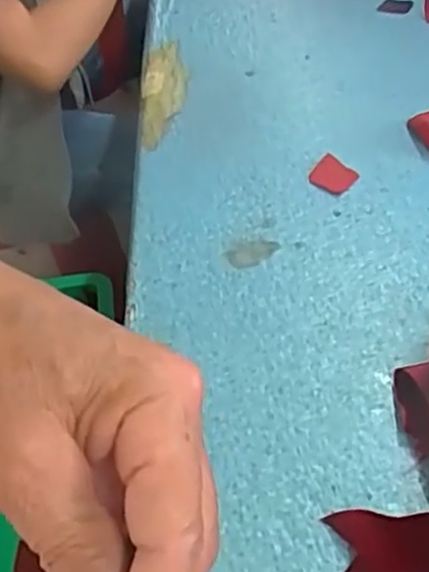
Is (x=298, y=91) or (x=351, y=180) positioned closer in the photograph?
(x=351, y=180)

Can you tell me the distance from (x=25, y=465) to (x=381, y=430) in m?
0.227

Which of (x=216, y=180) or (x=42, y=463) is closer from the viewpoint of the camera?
(x=42, y=463)

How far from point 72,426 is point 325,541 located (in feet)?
0.585

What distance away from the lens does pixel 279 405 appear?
38.3cm

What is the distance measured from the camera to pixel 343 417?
37.5 centimetres

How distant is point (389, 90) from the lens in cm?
62.1

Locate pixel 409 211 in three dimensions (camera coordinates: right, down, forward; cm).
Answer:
(14.0, -5.4, 49.1)

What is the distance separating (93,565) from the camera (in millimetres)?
196

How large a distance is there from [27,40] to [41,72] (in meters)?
0.036

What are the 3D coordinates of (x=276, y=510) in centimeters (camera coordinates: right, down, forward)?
(3.0, 10.6, 34.1)

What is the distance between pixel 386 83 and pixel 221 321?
13.02 inches

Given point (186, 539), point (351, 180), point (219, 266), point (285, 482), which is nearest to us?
point (186, 539)

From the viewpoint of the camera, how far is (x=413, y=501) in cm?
33.9

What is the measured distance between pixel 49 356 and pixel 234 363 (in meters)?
0.220

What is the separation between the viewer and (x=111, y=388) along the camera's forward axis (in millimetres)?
193

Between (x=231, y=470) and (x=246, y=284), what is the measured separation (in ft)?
0.427

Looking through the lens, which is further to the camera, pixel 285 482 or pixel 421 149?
pixel 421 149

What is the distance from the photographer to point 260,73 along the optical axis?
648 mm

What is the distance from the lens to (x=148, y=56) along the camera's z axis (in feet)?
2.240

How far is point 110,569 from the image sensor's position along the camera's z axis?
19.7cm

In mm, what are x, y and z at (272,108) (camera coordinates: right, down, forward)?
(51, -156, 602)

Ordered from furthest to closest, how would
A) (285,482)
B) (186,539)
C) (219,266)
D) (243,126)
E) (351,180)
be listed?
(243,126)
(351,180)
(219,266)
(285,482)
(186,539)
